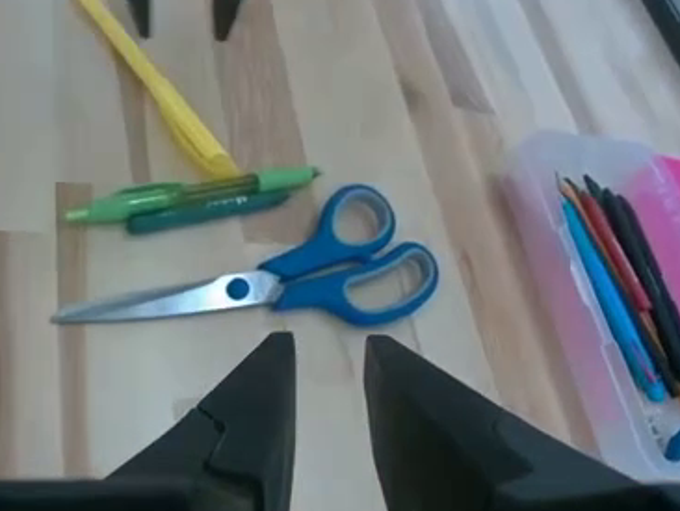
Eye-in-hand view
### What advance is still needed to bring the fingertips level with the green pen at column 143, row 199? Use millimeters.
170

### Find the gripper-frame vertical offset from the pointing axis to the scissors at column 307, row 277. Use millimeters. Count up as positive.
-62

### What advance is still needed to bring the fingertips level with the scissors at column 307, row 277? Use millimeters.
181

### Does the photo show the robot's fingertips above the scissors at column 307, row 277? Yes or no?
No

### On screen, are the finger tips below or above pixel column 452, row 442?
Above

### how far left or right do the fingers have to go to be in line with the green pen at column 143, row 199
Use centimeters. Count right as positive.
-7.1

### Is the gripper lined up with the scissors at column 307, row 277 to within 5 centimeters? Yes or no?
No

